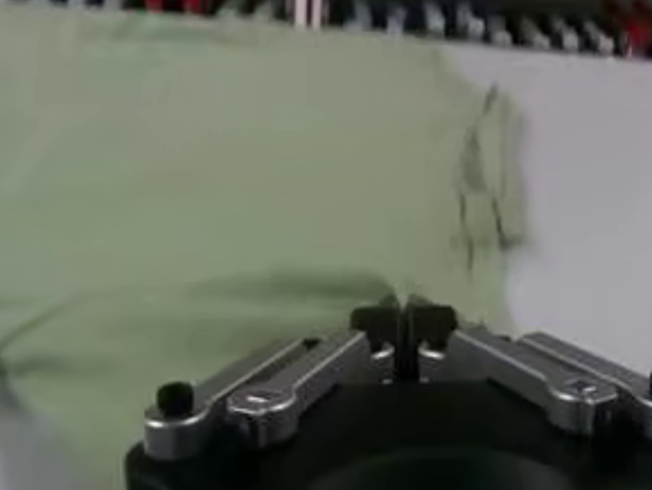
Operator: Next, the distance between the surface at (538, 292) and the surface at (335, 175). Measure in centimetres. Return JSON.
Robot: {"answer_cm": 14.3}
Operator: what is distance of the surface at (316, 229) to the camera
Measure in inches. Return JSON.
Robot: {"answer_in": 15.3}
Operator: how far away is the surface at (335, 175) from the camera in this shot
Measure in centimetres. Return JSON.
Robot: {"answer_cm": 43.8}
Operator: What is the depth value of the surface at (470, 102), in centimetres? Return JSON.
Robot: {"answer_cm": 54.7}
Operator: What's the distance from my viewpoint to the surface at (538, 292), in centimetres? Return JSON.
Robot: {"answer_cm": 35.4}
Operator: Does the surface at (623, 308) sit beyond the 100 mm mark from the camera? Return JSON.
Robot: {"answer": true}
